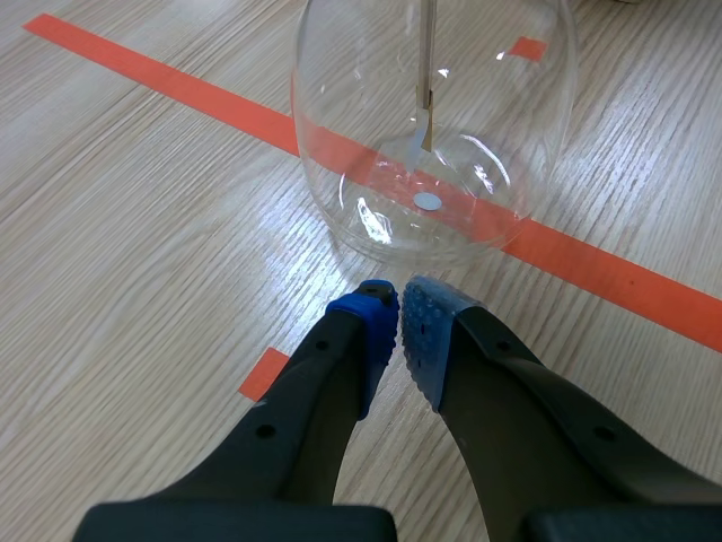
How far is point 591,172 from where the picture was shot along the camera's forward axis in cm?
18.9

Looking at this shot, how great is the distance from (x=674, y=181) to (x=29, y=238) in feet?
0.954

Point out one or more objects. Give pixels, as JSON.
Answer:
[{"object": "glass flask", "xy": [434, 125]}, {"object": "rod", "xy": [428, 68]}]

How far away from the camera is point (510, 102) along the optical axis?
0.216 meters

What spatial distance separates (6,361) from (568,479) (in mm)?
208

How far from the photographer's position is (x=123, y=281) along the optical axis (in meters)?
0.191

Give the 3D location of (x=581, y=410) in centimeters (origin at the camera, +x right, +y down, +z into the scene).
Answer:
(4.2, 2.5, 8.5)

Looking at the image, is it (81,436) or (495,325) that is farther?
(81,436)

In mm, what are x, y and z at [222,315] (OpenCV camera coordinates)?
(-57, 14, 177)

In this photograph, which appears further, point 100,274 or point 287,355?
point 100,274

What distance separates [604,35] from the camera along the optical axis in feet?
0.762

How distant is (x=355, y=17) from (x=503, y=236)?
17.6 centimetres

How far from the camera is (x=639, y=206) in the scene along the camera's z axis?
17.8 centimetres

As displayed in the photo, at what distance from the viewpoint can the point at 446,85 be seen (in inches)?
8.93

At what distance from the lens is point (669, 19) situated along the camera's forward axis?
232 millimetres

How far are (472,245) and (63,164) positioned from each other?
0.216 metres

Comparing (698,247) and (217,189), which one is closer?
(698,247)

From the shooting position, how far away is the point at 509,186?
0.623ft
